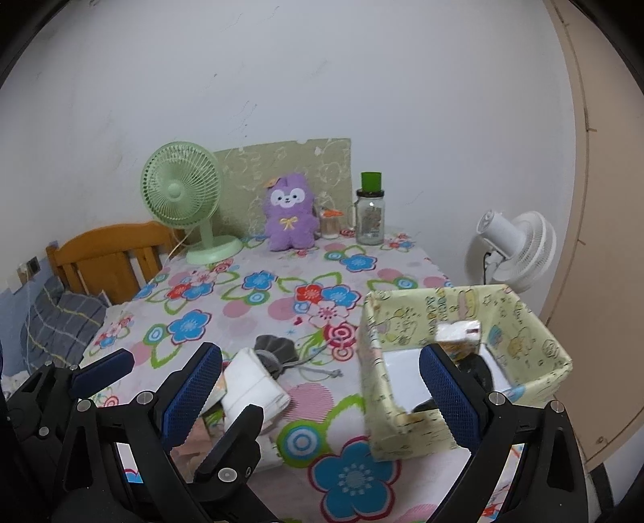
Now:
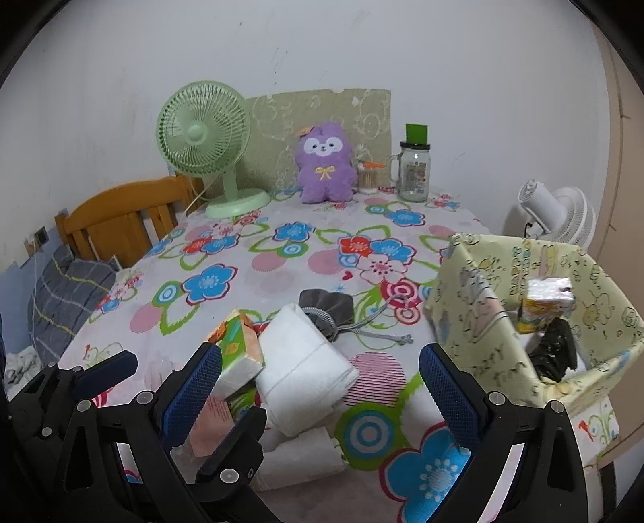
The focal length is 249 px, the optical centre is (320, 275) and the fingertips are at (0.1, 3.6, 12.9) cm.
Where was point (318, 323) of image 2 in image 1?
[265, 362]
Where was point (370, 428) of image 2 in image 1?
[302, 438]
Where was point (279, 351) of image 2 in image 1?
[236, 382]
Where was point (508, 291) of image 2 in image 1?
[427, 332]
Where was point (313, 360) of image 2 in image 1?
[257, 388]
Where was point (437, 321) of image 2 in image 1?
[362, 358]
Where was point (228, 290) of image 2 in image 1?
[204, 333]
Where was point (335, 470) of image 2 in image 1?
[272, 464]
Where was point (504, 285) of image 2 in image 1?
[421, 328]
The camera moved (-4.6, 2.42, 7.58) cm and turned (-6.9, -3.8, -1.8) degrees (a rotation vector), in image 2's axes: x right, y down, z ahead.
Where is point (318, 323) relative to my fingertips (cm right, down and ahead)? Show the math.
In image 1: (265, 362)
Lens distortion: too large to triangulate
Depth by eye ~ 21.8 cm
Right of the camera = (x - centre x) * depth / focal length = (318 - 320) * 21.8 / 249 = -0.2 cm
Down from the camera = (y - centre y) * depth / focal length = (323 - 275) * 21.8 / 249 = 4.2 cm
From the fingertips = (right, down, depth) - fingertips = (-0.2, 4.2, 21.8) - (0.1, 3.6, 12.9) = (-0.3, 0.6, 8.9) cm
Between the fingers? no
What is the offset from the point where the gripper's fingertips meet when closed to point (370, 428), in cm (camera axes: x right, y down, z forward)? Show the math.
In image 1: (302, 438)
Lens distortion: too large to triangulate
Depth by eye ~ 16.2 cm
Right of the camera ~ 3.8 cm
Down from the camera ~ 11.7 cm
From the fingertips = (right, down, depth) - fingertips = (3.8, 11.7, 16.2) - (0.1, 3.6, 12.9) = (3.7, 8.1, 3.3) cm
Between the fingers? no
